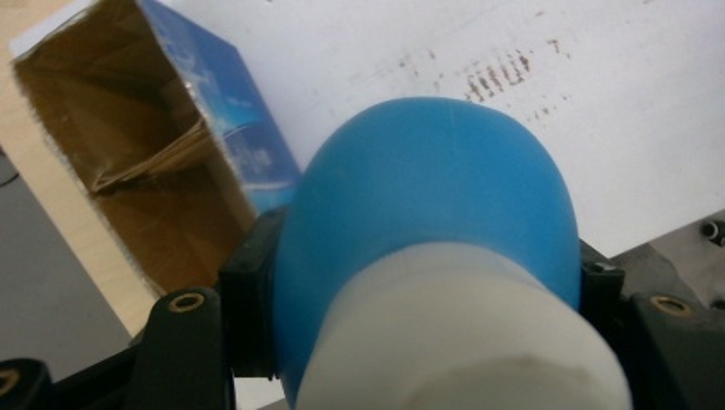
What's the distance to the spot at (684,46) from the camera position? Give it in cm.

37.0

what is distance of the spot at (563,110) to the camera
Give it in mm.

387

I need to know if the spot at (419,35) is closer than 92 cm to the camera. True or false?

True.

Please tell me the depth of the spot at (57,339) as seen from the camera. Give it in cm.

121.4

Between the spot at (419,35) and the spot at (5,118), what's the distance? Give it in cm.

47.7

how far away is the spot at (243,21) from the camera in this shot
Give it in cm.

37.9

